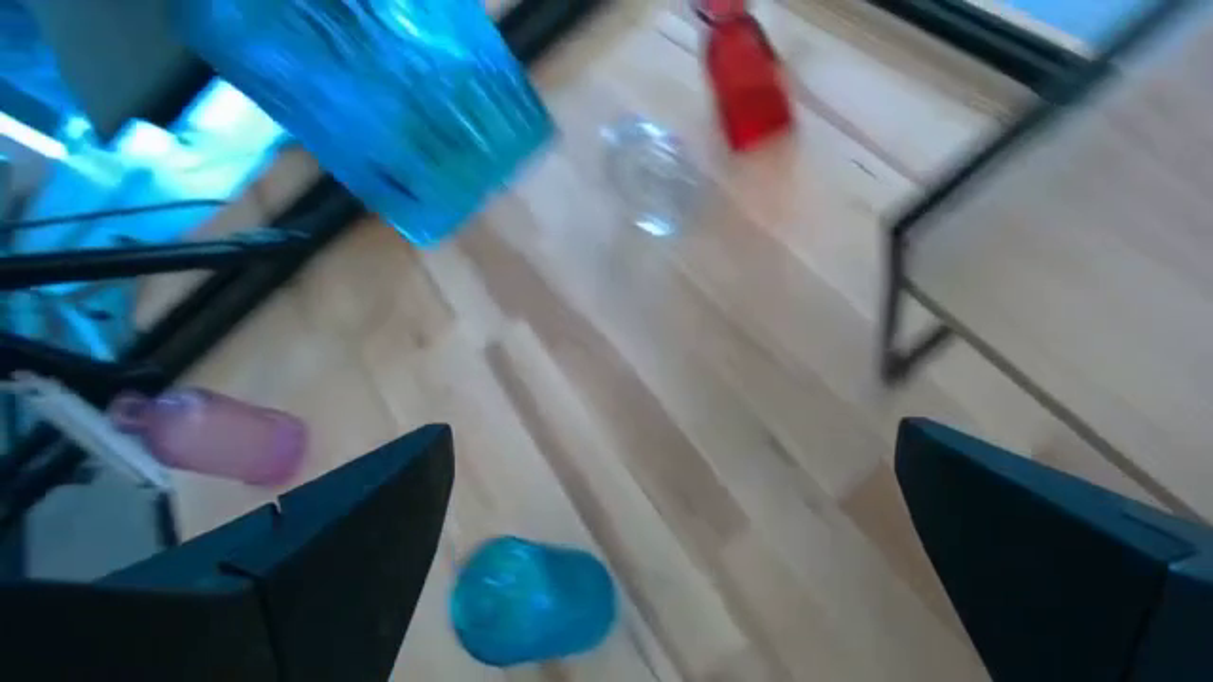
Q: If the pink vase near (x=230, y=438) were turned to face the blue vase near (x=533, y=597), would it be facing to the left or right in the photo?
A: Right.
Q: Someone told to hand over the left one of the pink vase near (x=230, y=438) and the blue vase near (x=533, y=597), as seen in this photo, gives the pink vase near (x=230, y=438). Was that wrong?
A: No.
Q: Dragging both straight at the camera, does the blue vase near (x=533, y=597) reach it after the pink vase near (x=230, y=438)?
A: No.
